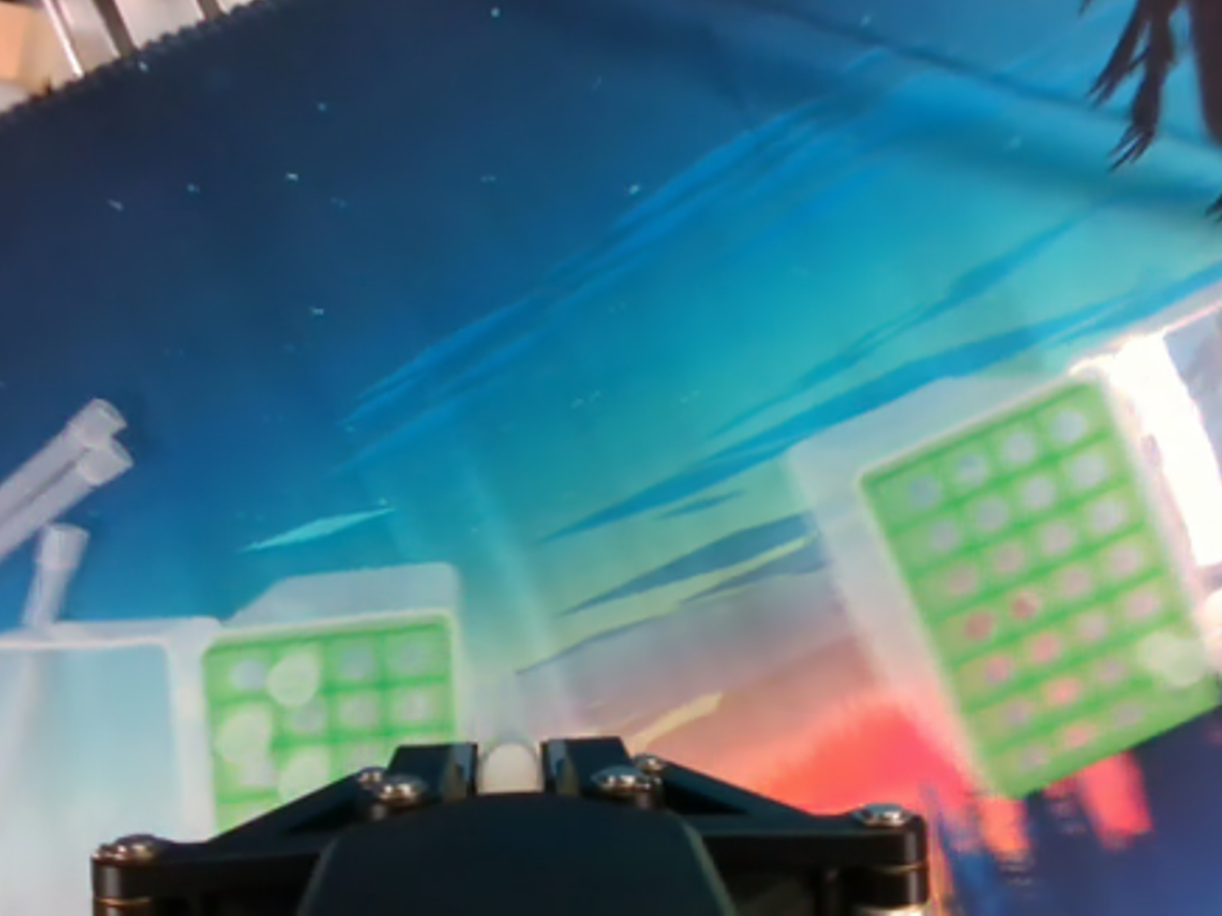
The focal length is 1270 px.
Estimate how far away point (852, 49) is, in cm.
54.8
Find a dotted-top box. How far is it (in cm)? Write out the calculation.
Position in the image: (1012, 512)
Edges: (975, 422), (1116, 750)
Size in the image = √((1116 − 975)² + (750 − 422)²) = 357 px
Physical size ≈ 12.3 cm
Depth = focal length × physical size / size in the image = 1270 × 12.3 / 357 = 43.8 cm
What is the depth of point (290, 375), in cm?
55.4
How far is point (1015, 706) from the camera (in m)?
0.435
